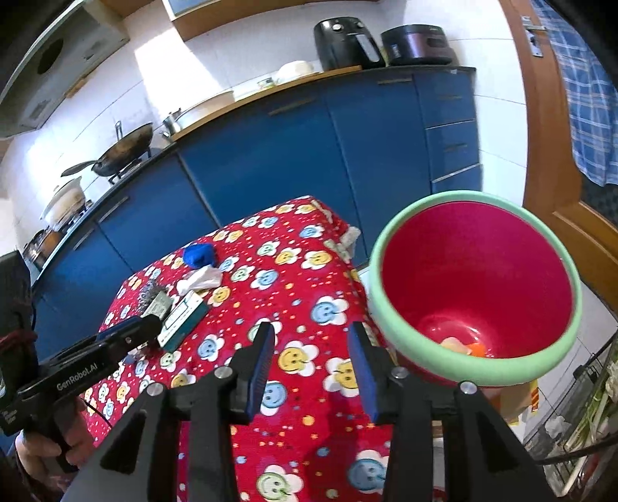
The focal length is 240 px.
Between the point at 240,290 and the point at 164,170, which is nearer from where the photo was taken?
the point at 240,290

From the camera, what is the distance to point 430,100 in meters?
0.660

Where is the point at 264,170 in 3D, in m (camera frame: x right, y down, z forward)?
(-0.139, -0.296, 0.671)

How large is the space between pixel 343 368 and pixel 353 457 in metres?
0.078

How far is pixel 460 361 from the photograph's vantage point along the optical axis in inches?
4.90

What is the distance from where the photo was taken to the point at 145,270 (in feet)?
1.659

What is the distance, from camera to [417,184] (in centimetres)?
87.1

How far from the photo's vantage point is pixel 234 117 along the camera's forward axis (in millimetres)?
548

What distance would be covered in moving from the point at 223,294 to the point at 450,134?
105.4 centimetres

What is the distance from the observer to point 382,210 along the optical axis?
2.922ft

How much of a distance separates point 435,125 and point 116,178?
1333 millimetres

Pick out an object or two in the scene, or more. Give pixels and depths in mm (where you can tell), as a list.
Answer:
- cooker (419, 44)
- air fryer (346, 39)
- wok (124, 149): 585 mm
- wooden door (549, 128)
- wire rack (579, 417)

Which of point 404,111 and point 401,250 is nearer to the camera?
point 401,250

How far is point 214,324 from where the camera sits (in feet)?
0.925

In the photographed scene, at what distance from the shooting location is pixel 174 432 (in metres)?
0.057

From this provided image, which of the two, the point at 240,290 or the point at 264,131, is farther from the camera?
the point at 264,131

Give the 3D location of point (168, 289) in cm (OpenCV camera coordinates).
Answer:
(-26.7, 4.0, 39.2)

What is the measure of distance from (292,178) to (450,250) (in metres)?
0.552
